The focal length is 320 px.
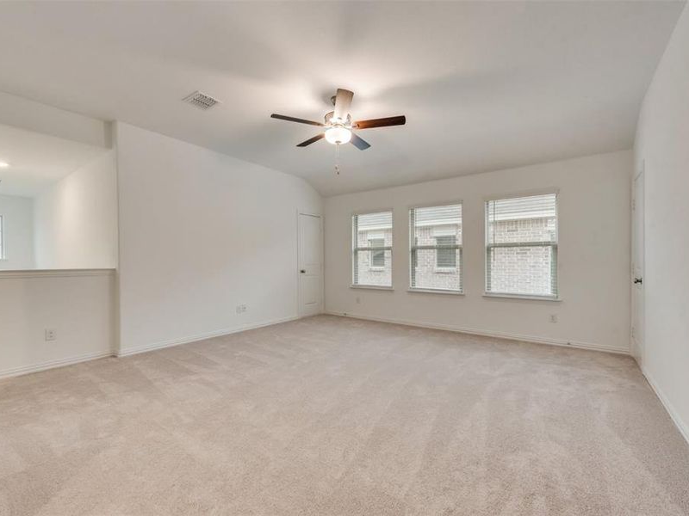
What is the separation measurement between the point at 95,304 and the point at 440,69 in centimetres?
441

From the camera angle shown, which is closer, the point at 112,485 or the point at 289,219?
the point at 112,485

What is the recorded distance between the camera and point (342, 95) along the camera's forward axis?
2816 millimetres

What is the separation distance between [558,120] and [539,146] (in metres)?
0.56

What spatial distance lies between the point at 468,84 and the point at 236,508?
3.47 metres

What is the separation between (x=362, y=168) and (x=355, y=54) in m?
2.76

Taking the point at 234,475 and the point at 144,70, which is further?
the point at 144,70

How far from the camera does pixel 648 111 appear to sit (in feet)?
9.60

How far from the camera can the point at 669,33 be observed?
222 centimetres

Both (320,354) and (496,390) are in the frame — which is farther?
(320,354)

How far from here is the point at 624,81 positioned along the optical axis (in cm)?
279

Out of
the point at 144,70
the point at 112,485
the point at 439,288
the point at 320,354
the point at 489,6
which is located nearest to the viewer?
the point at 112,485

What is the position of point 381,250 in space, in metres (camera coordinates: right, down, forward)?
(0.71, -0.14, 5.99)

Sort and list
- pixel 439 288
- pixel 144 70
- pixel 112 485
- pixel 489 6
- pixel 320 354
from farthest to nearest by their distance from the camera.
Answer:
pixel 439 288
pixel 320 354
pixel 144 70
pixel 489 6
pixel 112 485

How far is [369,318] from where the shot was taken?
5986mm

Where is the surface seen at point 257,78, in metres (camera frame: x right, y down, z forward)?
(-0.78, -1.59, 2.79)

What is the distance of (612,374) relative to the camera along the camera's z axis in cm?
313

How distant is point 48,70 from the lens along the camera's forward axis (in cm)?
268

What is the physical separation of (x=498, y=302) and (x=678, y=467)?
301 centimetres

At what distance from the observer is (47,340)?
132 inches

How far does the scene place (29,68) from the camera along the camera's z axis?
2651 mm

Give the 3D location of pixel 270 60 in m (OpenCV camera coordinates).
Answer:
(-0.60, -1.60, 2.54)

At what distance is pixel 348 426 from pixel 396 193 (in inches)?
171
